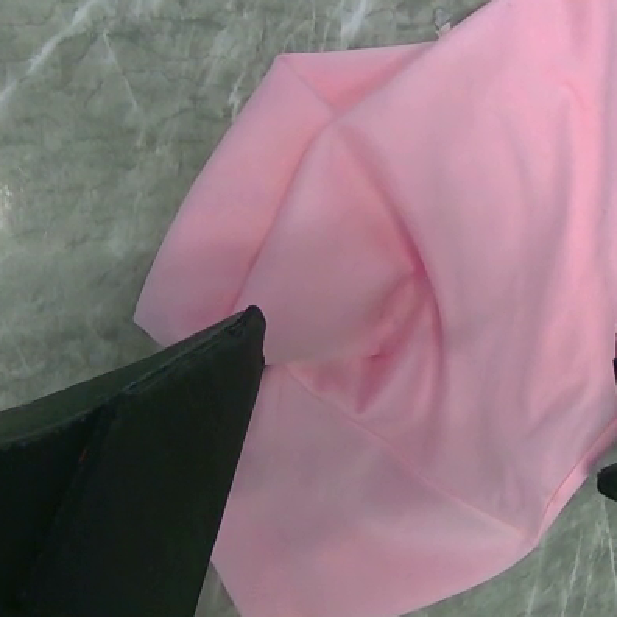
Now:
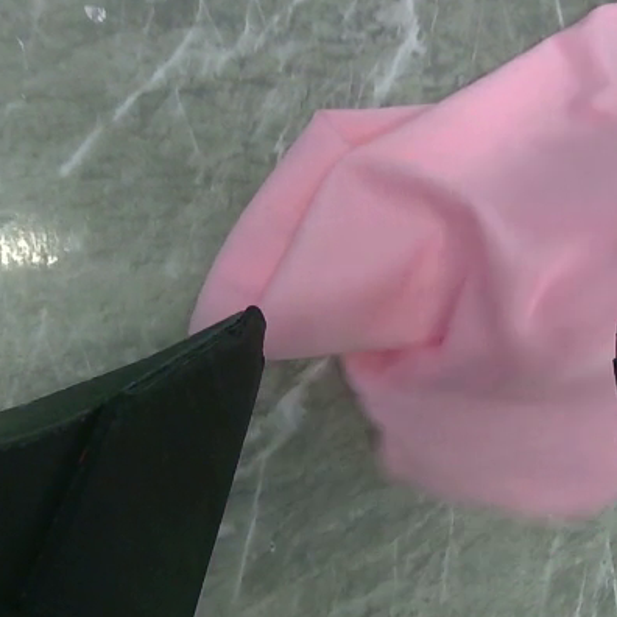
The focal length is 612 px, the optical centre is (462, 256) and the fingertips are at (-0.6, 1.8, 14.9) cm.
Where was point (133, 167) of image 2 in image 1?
[58, 129]
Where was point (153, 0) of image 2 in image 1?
out of view
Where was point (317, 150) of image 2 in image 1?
[280, 103]
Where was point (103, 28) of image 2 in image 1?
out of view
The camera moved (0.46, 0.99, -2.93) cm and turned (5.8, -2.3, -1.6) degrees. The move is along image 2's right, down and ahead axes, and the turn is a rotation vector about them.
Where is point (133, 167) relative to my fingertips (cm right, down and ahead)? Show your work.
In image 1: (58, 129)
Lens distortion: small
Corrected for the turn = (58, 129) rotated by (-5.8, 2.3, 1.6) degrees = (101, 184)
Shift in x = 101 - 133 = -32 px
Pixels from centre = 101 - 462 = -361 px
Depth = (focal length * move right - pixels from centre * move ahead) / shift = (612 * 0.46 - (-361) * (-2.93)) / (-32) = (281.52 - 1057.73) / (-32) = -776.21 / (-32) = 24.3 cm
Right of the camera: about -13.2 cm
Down from the camera: about -3.6 cm
Offset = (right, down, depth) - fingertips = (-13.2, -3.6, 24.3) - (-0.6, 1.8, 14.9) = (-12.6, -5.4, 9.4) cm
Would closing now pinch that exact spot? no
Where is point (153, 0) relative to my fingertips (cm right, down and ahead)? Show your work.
In image 1: out of view, so can't triangulate
Estimated depth: about 25.1 cm
Right of the camera: about -12.8 cm
Down from the camera: about -10.6 cm
Offset = (right, down, depth) - fingertips = (-12.8, -10.6, 25.1) - (-0.6, 1.8, 14.9) = (-12.2, -12.4, 10.2) cm
Would closing now pinch that exact spot? no
